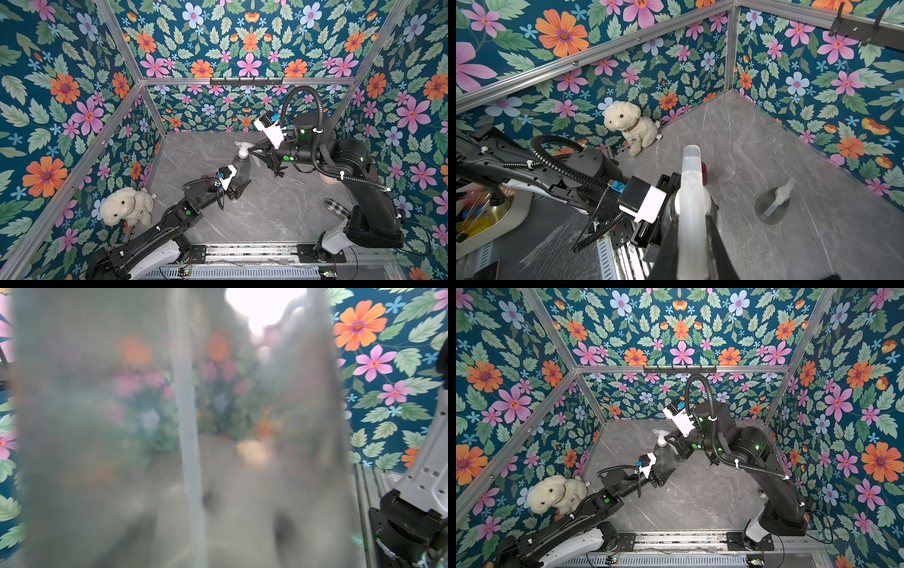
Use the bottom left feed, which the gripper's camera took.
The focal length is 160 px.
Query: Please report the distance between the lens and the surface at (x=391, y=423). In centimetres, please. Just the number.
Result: 50.2
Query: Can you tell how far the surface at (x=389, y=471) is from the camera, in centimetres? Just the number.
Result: 55.3
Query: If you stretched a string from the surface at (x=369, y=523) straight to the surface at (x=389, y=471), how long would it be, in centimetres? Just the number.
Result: 27.2
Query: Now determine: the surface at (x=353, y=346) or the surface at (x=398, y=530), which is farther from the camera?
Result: surface at (x=353, y=346)
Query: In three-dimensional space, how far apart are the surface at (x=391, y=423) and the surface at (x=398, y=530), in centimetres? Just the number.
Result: 36.7
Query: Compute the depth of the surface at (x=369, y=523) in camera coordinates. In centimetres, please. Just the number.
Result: 40.9
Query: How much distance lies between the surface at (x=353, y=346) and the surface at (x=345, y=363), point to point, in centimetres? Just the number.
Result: 4.6
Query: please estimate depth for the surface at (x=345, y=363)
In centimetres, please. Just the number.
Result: 50.9
